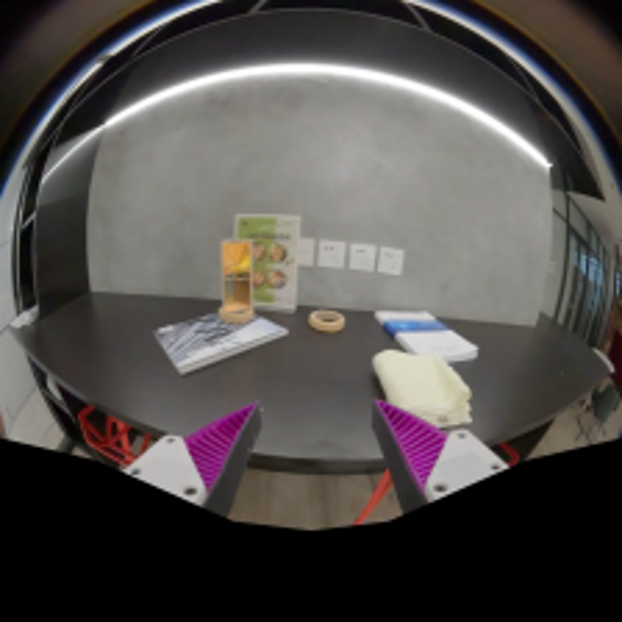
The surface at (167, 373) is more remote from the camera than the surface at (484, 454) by 14.2 inches.
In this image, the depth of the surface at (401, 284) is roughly 32.5 inches.
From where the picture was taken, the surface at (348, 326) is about 28.7 inches away.
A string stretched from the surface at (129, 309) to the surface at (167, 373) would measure 18.8 inches.
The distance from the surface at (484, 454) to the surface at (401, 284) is 32.0 inches.
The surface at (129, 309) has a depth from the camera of 27.6 inches.
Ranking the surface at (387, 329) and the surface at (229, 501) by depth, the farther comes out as the surface at (387, 329).
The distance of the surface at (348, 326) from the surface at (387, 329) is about 4.7 inches.
